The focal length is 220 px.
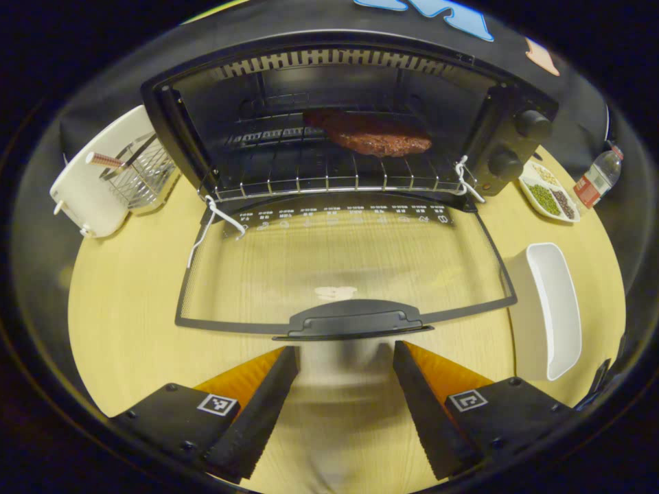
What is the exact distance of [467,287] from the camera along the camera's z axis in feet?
0.574

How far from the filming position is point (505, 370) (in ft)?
0.410

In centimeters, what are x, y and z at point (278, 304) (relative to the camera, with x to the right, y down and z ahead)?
(-4.4, 5.6, 17.7)

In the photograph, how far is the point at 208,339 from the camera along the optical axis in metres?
0.162

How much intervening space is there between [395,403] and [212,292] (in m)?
0.198

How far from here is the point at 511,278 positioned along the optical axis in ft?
0.530

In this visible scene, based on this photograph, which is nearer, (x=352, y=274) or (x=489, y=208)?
(x=352, y=274)

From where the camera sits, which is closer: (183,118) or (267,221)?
(183,118)

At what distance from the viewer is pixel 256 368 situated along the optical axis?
0.107 meters

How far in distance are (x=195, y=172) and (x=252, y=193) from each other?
64 millimetres

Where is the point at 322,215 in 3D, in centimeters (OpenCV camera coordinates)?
(-0.7, -3.7, 22.4)

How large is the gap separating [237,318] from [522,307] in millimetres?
261

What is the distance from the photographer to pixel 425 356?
0.371 feet

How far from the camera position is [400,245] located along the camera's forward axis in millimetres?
202

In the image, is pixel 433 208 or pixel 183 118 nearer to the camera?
pixel 183 118

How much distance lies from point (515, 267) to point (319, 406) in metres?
0.229

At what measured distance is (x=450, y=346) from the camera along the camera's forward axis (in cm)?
15.0

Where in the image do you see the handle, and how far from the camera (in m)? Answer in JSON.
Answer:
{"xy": [352, 319], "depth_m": 0.163}
